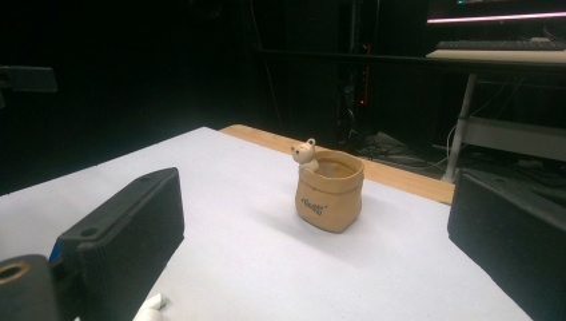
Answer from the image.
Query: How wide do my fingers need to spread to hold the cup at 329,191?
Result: I'd say 7.5 cm.
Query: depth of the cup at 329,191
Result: That's 32.6 cm.
